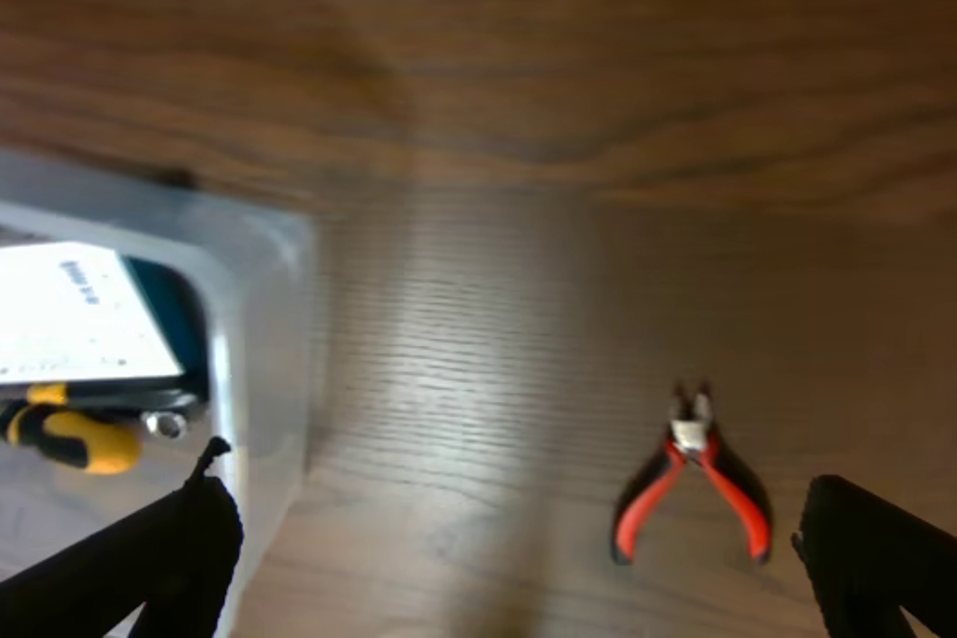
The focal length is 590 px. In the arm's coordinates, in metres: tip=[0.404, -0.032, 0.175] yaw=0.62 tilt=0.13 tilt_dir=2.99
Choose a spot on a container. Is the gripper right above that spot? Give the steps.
Container: pixel (22, 504)
Where the gripper would land: (554, 249)
Offset right in the picture ≈ -0.333 m
Offset up in the picture ≈ -0.179 m
Picture right, in the arm's axes = (cos(yaw), sin(yaw)) = (cos(0.62), sin(0.62)) = (0.814, 0.581)
Picture up, in the arm's axes = (-sin(yaw), cos(yaw)) = (-0.581, 0.814)
Move = offset right · picture right + offset up · picture up = -0.333 · (0.814, 0.581) + (-0.179) · (-0.581, 0.814) = (-0.167, -0.339) m
Target = tip + move = (0.404, -0.032) + (-0.167, -0.339) = (0.237, -0.371) m
Length of the move = √((-0.167)² + (-0.339)²) = 0.378 m
Lined up (within 0.02 m)? 0.378 ≥ 0.02, so no
